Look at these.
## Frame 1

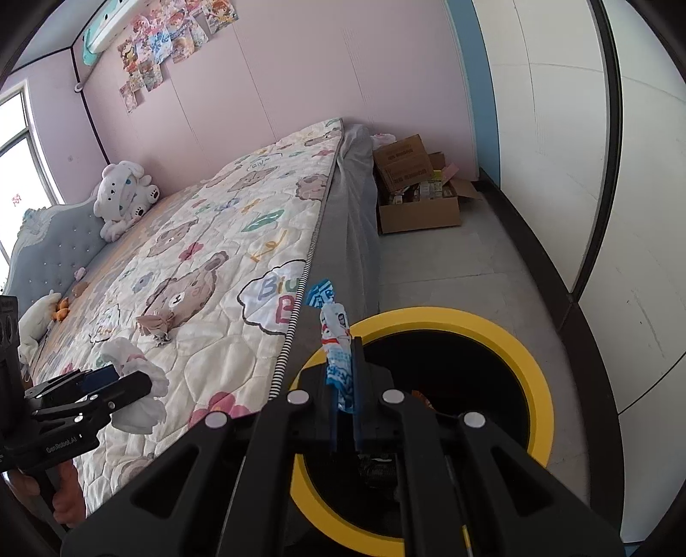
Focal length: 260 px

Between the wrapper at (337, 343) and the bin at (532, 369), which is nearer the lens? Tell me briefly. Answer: The wrapper is closer to the camera.
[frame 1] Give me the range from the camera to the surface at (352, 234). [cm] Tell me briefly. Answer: I'd estimate 61.3 cm.
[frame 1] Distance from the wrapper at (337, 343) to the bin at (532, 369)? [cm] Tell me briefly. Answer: Around 22.2 cm.
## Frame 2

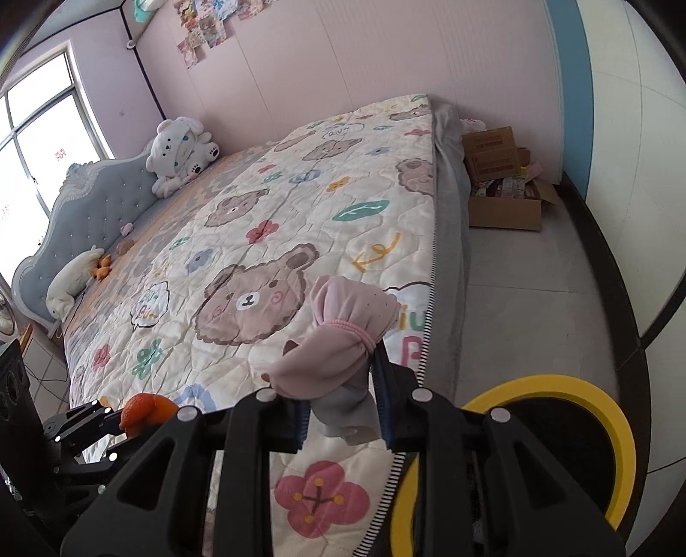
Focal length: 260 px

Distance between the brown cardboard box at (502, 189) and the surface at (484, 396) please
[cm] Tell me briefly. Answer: 128.4 cm or so.
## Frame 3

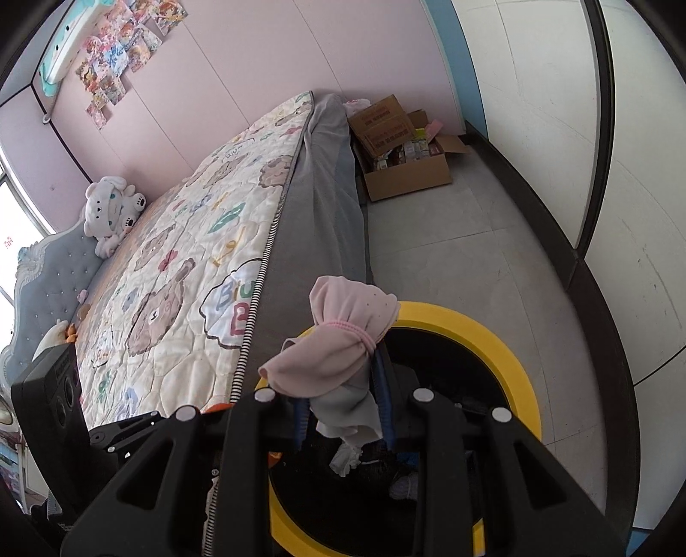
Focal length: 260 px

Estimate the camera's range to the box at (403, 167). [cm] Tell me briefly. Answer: 119.1 cm, roughly.
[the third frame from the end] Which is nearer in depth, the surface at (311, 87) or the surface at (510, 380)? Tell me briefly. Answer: That's the surface at (510, 380).
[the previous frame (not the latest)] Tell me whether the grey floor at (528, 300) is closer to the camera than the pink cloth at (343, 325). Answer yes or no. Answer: No.
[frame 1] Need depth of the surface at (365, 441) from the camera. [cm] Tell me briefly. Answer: I'd estimate 6.5 cm.
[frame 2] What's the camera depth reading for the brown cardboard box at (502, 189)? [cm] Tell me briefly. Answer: The camera is 113.7 cm from the brown cardboard box at (502, 189).
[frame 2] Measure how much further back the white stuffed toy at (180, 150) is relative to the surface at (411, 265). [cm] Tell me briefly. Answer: 127.4 cm.
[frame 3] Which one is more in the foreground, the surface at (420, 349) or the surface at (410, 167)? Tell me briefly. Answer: The surface at (420, 349) is closer.
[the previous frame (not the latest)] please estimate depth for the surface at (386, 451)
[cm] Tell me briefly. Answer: Around 19.3 cm.
